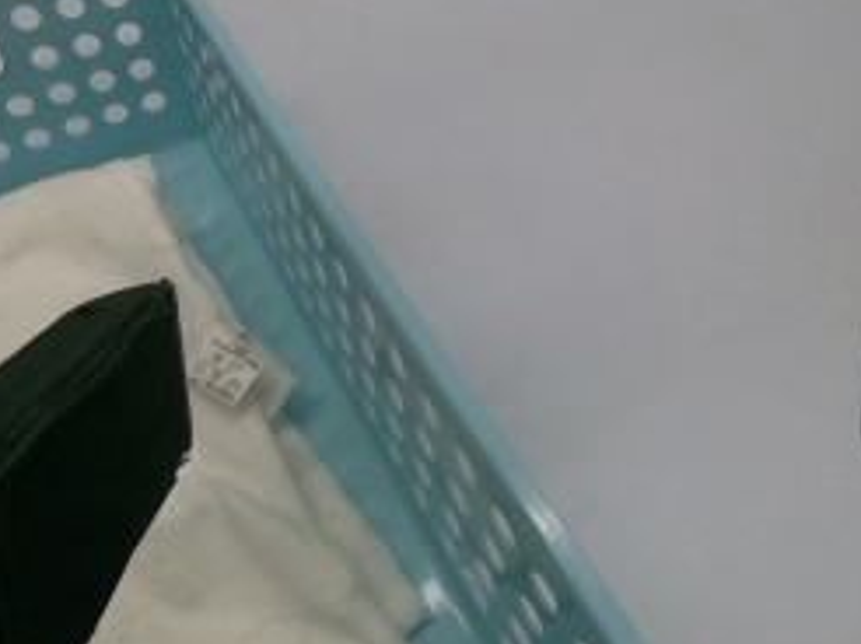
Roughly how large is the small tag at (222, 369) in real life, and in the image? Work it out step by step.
True size ≈ 1.9 cm
Edges: (205, 391), (247, 339)
Size in the image = √((247 − 205)² + (391 − 339)²) = 67 px
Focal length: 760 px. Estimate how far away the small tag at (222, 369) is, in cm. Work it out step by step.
Distance from the camera = focal length × true size / size in the image = 760 × 1.9 / 67 = 21.6 cm
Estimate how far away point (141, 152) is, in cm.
31.1
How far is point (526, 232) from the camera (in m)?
0.29
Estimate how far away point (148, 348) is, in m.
0.08
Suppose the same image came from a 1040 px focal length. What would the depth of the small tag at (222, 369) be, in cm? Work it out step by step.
Distance from the camera = focal length × true size / size in the image = 1040 × 1.9 / 67 = 29.5 cm
